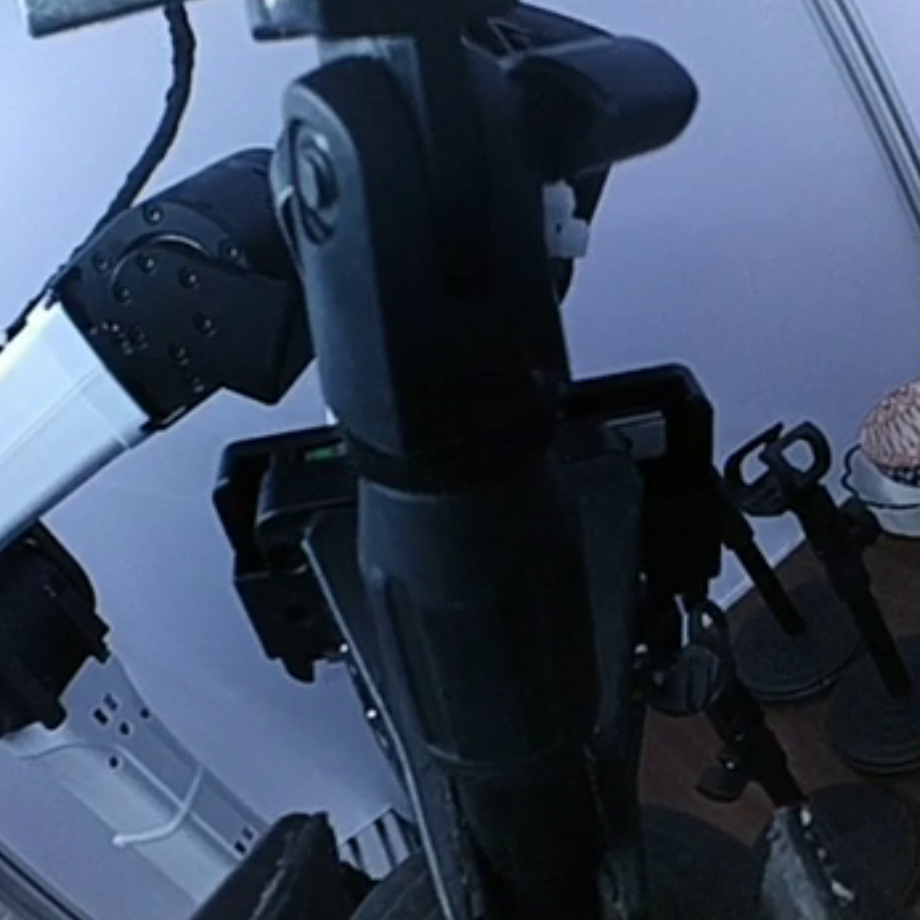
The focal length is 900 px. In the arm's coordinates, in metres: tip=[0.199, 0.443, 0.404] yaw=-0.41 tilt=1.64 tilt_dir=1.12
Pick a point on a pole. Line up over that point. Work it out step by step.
Pole: at (494, 727)
Going straight down, the gripper lands: below the picture
Error right in the picture ~ 0.001 m
Error up in the picture ~ 0.010 m
Picture right, in the arm's axes = (cos(yaw), sin(yaw)) = (cos(-0.41), sin(-0.41)) = (0.917, -0.399)
Picture up, in the arm's axes = (-sin(yaw), cos(yaw)) = (0.399, 0.917)
Move = error right * picture right + error up * picture up = 0.001 * (0.917, -0.399) + 0.010 * (0.399, 0.917) = (0.005, 0.009) m
Target = tip + move = (0.199, 0.443) + (0.005, 0.009) = (0.204, 0.452) m
Length of the move = sqrt(0.005**2 + 0.009**2) = 0.010 m
Already lined up (within 0.02 m)? 0.010 < 0.02, so yes
